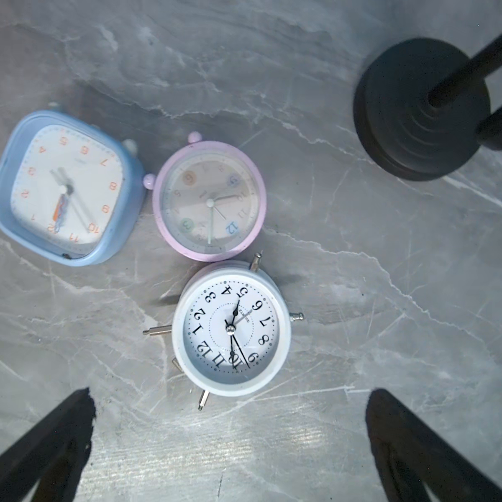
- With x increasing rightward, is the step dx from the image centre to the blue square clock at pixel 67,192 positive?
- No
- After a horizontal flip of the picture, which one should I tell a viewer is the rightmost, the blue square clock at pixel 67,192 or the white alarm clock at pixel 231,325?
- The blue square clock
